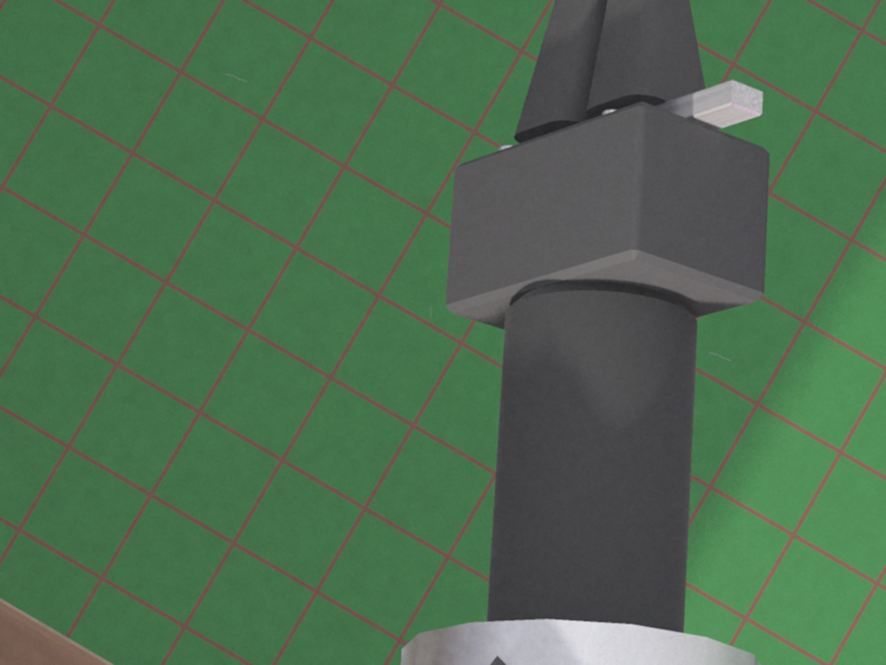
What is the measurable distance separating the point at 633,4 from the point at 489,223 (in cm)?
5.8

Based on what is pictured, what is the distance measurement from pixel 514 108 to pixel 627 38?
1269 mm

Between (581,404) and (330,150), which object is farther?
(330,150)

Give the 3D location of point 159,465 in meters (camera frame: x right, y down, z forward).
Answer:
(-0.161, 0.076, 2.022)

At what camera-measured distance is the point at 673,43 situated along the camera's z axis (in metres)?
0.777

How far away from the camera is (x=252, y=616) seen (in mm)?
2013

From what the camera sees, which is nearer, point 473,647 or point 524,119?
point 473,647

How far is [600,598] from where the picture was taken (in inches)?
28.96

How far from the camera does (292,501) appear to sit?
79.53 inches

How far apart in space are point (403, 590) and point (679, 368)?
1.266 meters

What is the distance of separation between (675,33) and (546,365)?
82 millimetres

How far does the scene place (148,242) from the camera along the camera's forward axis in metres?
2.035

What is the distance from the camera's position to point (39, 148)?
204.0cm

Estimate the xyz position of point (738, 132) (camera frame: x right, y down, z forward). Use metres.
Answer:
(0.170, -0.115, 2.043)

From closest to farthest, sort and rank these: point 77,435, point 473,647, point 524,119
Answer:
point 473,647, point 524,119, point 77,435

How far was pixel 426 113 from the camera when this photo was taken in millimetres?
2043

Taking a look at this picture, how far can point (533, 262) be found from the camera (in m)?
0.766

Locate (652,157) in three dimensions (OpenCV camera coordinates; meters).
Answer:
(0.044, -0.037, 0.750)

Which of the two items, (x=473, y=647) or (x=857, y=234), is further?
(x=857, y=234)

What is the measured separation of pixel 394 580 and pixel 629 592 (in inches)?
50.50

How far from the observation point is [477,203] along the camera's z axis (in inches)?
30.97

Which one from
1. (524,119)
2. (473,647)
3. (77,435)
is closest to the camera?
(473,647)

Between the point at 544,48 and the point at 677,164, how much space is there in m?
0.060
